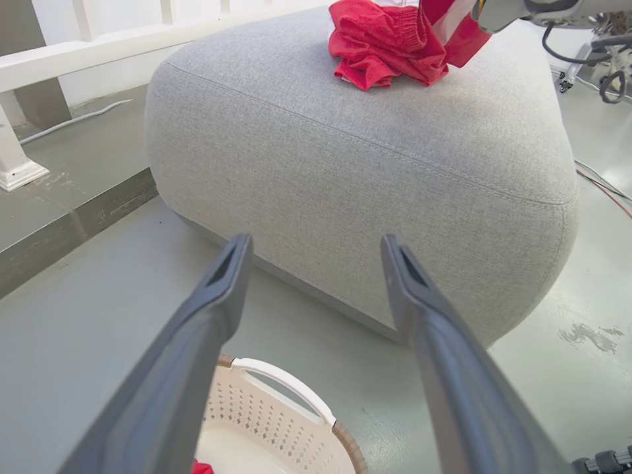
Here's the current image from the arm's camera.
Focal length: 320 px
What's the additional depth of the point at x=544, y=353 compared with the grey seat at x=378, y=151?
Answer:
The point at x=544, y=353 is farther from the camera than the grey seat at x=378, y=151 by 9.8 inches.
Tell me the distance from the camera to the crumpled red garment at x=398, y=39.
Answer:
The crumpled red garment at x=398, y=39 sits 12.0 inches from the camera.
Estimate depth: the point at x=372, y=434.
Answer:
Relative to the camera, the point at x=372, y=434 sits at a depth of 16.7 inches.
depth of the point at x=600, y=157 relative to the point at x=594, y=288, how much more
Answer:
The depth of the point at x=600, y=157 exceeds that of the point at x=594, y=288 by 19.8 inches.
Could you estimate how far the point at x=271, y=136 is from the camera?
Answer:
The point at x=271, y=136 lies at roughly 13.2 inches from the camera.
